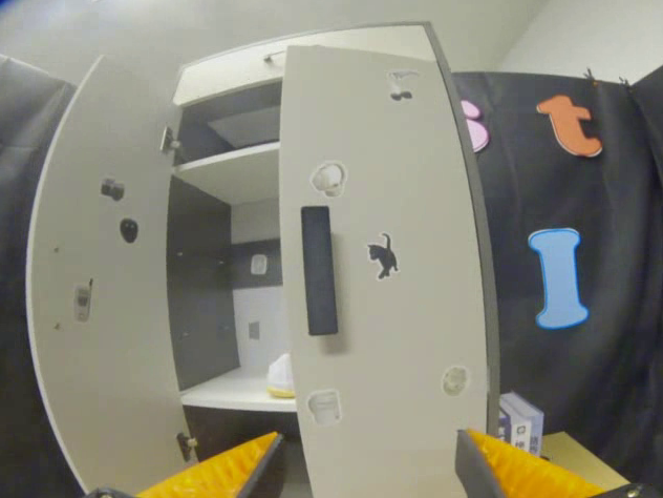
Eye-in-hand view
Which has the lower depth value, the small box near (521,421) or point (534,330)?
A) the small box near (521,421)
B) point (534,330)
A
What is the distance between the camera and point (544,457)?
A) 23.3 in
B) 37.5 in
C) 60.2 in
A
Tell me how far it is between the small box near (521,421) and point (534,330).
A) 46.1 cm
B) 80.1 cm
A
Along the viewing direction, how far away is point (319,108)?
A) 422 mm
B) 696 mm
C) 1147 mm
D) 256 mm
A
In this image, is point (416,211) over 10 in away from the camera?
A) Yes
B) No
A
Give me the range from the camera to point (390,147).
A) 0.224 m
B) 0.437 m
B
